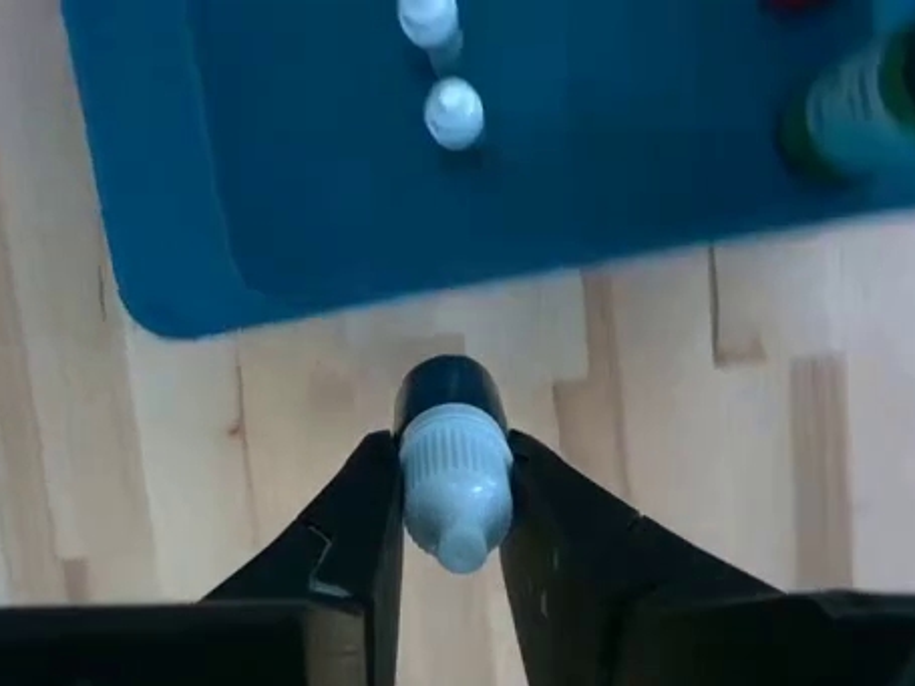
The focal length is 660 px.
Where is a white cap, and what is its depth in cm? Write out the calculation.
Location: (453, 103)
Opposite edges: (454, 79), (454, 149)
Size in pixels = 149 - 79 = 70 px
Actual size ≈ 2.0 cm
Distance from the camera = focal length * actual size / size in pixels = 660 * 2.0 / 70 = 18.9 cm
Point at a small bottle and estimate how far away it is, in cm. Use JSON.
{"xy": [427, 37], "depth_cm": 19.8}
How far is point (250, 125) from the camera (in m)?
0.24
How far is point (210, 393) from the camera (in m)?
0.26
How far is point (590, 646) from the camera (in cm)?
6.8
